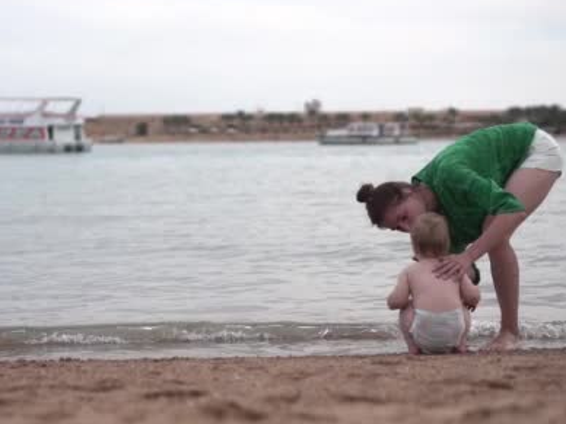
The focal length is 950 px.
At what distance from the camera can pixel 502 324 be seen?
219 inches

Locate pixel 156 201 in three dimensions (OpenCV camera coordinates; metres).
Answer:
(-2.95, -0.24, 22.01)

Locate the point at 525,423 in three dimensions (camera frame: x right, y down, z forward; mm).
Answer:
(793, 692, 3158)

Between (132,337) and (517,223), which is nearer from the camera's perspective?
(517,223)

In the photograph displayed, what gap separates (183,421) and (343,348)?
3.05 m

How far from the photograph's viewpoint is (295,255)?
11128 millimetres

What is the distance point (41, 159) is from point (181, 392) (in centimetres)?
6987

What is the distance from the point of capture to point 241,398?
3.69 m

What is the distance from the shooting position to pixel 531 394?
12.2 feet

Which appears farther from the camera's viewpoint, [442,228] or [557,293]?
[557,293]

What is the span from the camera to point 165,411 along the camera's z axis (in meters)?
3.45

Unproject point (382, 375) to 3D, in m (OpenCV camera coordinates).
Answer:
(0.44, 0.72, 4.20)

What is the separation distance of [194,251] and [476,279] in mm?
7080

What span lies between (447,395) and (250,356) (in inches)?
93.3

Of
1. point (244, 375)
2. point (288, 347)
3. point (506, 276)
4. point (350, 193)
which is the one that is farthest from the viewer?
point (350, 193)

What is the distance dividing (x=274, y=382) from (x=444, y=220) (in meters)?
1.29

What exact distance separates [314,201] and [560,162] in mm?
16108

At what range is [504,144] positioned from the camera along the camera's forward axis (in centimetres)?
516

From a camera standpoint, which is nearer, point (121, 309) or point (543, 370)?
point (543, 370)

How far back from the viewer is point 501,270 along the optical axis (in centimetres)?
530

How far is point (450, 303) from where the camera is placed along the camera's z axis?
4832mm

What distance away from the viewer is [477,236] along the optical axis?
516 cm

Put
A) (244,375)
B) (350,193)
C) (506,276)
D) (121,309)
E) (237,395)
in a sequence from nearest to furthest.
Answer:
1. (237,395)
2. (244,375)
3. (506,276)
4. (121,309)
5. (350,193)
